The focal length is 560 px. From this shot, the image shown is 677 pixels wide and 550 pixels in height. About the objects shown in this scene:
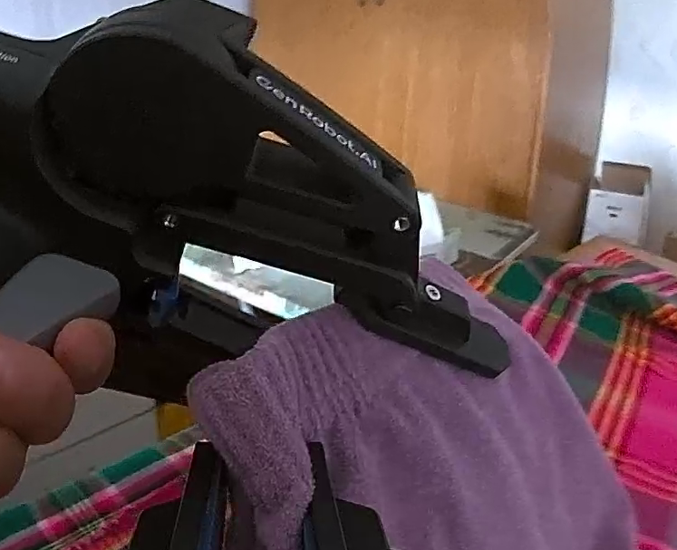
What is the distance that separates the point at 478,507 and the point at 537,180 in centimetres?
106.0

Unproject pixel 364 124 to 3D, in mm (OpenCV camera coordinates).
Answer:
(65, -346, 1260)

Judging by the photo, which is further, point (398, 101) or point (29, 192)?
point (398, 101)

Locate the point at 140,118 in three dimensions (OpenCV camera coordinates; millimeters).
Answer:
(-38, -31, 101)

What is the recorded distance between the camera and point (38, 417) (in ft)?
0.295

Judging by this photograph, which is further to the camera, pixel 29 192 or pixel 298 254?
pixel 298 254

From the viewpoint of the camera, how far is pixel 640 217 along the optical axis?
1316mm

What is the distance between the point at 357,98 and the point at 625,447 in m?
1.090

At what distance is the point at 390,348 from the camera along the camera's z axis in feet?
0.486

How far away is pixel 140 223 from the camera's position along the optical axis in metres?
0.114

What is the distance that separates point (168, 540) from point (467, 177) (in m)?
1.131

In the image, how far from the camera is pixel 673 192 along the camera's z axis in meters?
1.347

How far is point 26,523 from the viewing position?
0.209 metres

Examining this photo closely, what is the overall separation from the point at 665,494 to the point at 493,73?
947 mm

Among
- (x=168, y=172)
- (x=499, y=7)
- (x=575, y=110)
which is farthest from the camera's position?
(x=575, y=110)

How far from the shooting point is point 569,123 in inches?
46.00

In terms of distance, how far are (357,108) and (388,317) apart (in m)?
1.182

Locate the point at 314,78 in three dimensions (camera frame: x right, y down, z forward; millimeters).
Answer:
(-48, -480, 1308)

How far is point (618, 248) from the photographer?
58.7 cm

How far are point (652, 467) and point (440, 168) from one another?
37.81 inches

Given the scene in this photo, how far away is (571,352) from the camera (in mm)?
384

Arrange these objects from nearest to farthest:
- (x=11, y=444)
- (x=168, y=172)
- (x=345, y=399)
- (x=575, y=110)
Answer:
(x=11, y=444) → (x=168, y=172) → (x=345, y=399) → (x=575, y=110)

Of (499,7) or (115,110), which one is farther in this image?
(499,7)
